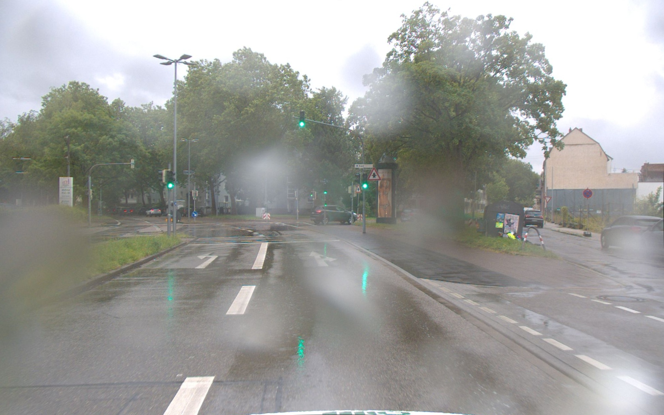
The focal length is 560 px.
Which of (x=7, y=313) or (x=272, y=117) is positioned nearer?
(x=7, y=313)

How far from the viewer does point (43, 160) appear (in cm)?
7562

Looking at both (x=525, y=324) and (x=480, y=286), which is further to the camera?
(x=480, y=286)

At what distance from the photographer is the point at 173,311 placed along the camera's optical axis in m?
8.40

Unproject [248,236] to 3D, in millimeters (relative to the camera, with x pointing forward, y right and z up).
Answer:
(29224, -4632, -1629)

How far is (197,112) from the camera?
68647 mm

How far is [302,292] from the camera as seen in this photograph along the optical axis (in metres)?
10.1

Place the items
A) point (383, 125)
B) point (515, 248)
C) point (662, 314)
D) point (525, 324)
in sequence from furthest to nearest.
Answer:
point (383, 125) → point (515, 248) → point (662, 314) → point (525, 324)

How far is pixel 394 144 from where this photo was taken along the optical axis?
39739 millimetres

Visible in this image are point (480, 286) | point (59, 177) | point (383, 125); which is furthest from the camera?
point (59, 177)

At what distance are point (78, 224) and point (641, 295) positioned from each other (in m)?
52.5

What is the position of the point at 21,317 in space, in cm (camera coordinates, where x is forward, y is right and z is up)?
(799, -452, -155)

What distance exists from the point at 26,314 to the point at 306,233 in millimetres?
24818

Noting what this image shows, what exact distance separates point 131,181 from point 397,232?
4729cm

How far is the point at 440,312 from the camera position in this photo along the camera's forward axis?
26.7ft

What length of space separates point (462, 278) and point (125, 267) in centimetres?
822

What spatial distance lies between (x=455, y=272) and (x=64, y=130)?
61779 mm

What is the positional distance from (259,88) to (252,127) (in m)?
4.96

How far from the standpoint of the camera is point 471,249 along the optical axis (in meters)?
18.7

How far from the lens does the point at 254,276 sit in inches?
488

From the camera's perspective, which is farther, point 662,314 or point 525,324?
point 662,314

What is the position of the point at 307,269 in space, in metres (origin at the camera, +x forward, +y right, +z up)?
(13.82, -0.75, -1.54)

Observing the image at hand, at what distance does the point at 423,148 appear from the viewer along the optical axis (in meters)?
33.0
